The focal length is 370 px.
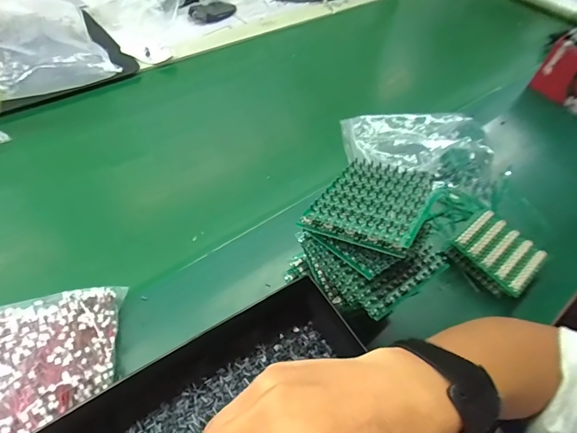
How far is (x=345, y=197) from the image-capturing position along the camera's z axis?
29.1 centimetres

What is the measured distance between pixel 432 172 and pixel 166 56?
1.668 ft

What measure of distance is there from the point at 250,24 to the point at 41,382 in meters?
0.769

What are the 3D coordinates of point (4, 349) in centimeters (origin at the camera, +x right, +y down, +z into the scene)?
(-22.6, 10.6, 29.3)

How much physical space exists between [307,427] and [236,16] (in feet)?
2.781

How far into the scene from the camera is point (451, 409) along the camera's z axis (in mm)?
191

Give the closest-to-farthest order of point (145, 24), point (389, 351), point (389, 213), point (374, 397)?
point (374, 397), point (389, 351), point (389, 213), point (145, 24)

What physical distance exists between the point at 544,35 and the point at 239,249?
853 millimetres

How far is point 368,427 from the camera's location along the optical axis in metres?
0.164

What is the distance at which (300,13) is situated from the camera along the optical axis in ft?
2.829

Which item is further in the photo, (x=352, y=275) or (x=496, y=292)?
(x=496, y=292)

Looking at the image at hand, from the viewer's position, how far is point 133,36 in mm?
720

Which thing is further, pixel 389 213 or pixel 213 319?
pixel 213 319

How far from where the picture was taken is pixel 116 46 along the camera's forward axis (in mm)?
693

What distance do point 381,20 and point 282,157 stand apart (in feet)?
1.582

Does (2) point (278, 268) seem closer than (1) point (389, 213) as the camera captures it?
No

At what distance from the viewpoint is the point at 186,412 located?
281 millimetres

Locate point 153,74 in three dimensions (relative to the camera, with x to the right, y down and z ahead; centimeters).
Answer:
(-25.2, -26.4, 68.6)

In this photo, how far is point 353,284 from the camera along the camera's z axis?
0.294m

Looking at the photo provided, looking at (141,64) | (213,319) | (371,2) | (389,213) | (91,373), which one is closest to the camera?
(389,213)

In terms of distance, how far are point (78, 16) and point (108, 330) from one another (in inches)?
24.90

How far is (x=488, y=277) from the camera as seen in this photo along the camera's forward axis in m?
0.423

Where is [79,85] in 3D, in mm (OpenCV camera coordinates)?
(-290, -181, 510)
